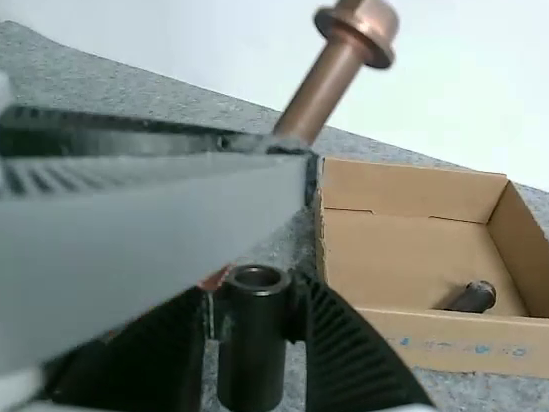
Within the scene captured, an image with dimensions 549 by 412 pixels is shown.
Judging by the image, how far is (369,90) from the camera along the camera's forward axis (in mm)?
473

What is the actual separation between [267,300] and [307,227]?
262 millimetres

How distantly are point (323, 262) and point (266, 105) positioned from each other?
310 millimetres

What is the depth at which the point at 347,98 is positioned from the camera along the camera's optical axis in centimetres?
49.0

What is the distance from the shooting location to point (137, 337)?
9.4cm

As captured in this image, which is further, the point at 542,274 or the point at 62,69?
the point at 62,69

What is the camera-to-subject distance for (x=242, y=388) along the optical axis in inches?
4.60

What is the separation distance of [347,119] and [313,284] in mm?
408

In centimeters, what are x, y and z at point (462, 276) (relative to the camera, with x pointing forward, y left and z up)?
(33.7, -14.1, -5.3)

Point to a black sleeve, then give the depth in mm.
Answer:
[253, 353], 113 mm

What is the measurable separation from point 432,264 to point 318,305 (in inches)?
10.21

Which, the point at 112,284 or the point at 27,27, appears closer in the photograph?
the point at 112,284

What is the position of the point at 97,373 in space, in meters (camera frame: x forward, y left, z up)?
(0.081, 0.031, -0.030)

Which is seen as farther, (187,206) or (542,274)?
(542,274)

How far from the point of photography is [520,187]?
44.8 centimetres

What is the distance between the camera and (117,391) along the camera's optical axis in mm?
78

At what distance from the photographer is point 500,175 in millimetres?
356

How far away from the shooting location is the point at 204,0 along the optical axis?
1.662 ft
